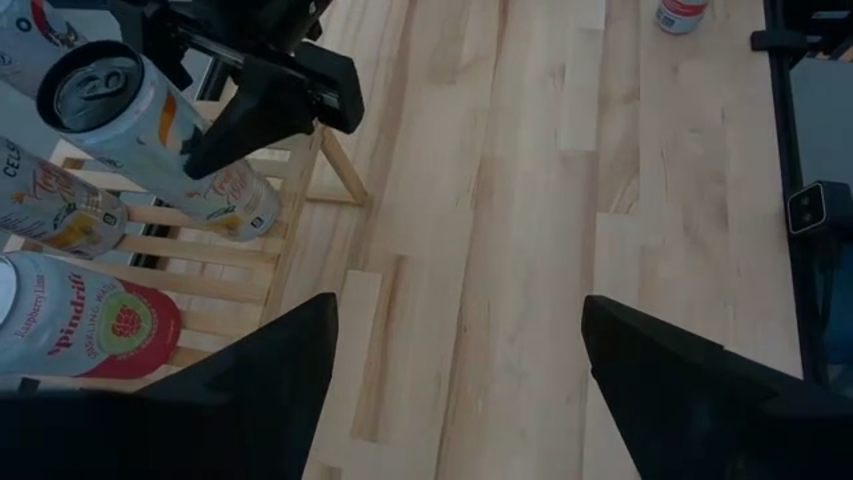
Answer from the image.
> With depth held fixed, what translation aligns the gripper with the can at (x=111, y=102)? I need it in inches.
6.3 in to the left and 2.0 in up.
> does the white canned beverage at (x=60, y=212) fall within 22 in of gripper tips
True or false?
true
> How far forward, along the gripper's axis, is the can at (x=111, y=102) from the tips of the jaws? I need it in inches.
Approx. 4.5 in.
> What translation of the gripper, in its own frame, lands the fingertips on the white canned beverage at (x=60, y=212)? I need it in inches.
10.8 in to the left, 1.1 in down and 7.7 in forward.
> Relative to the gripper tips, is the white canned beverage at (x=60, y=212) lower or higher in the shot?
Higher.
